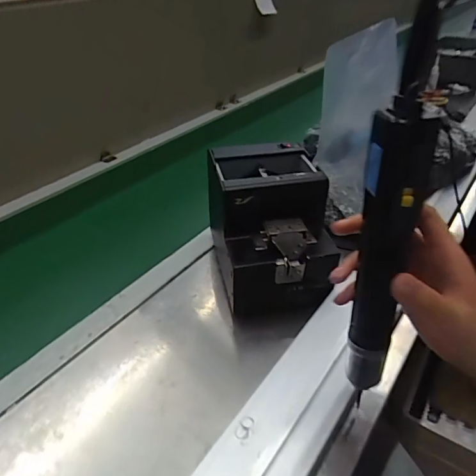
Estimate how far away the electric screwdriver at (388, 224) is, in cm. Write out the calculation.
Edge pixels: (413, 99), (354, 387)
Physical size parallel to the image plane ≈ 21.9 cm
Size in pixels = √((413 - 354)² + (387 - 99)²) = 294 px
Focal length ≈ 410 px
Distance = focal length × physical size / size in pixels = 410 × 21.9 / 294 = 30.5 cm
